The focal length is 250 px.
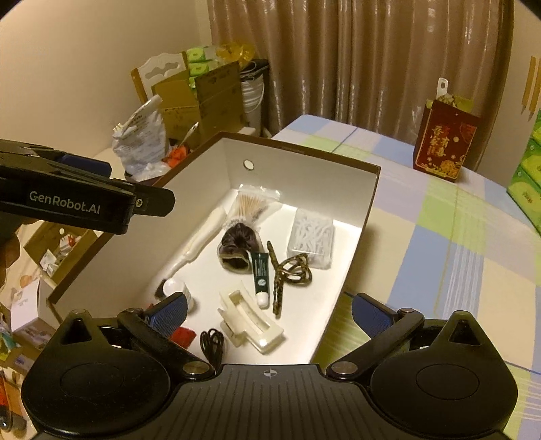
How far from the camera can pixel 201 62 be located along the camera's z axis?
1066mm

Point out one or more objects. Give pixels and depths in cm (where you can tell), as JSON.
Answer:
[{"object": "small white bottle", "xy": [178, 289]}, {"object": "leopard hair clip", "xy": [290, 270], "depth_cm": 31.7}]

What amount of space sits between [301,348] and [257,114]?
145.2cm

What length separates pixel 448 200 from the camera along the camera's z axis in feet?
1.290

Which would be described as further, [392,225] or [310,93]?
[310,93]

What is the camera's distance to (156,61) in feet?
3.346

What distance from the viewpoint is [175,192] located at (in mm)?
308

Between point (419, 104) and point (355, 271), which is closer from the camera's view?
point (355, 271)

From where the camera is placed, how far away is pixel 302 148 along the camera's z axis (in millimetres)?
319

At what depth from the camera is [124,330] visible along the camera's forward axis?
0.075 m

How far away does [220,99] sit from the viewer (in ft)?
3.490

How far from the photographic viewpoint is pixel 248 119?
54.69 inches

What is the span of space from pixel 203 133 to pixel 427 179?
917 millimetres

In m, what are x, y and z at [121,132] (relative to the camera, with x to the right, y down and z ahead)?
(-0.581, -0.404, 0.826)

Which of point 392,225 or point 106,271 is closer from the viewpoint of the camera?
point 106,271

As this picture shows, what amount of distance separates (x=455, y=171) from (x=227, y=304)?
0.502 m

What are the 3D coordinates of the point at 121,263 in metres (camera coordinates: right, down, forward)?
(-0.168, 0.033, 0.257)
